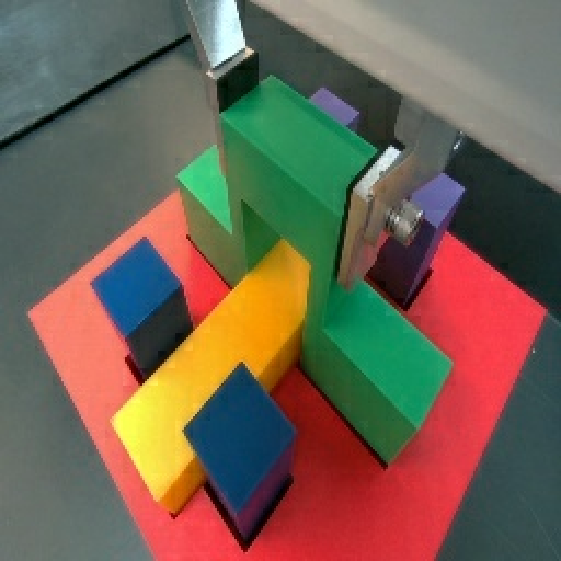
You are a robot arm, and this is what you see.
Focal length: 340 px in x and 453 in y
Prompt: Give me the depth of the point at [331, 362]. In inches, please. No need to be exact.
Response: 7 inches

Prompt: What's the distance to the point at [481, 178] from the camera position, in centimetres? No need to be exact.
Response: 27 centimetres

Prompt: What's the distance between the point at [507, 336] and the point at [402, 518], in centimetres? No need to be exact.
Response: 11 centimetres

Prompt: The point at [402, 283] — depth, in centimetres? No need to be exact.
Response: 20 centimetres

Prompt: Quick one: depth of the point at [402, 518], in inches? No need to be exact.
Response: 6 inches

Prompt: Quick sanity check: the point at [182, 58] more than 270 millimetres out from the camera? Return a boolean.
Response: true

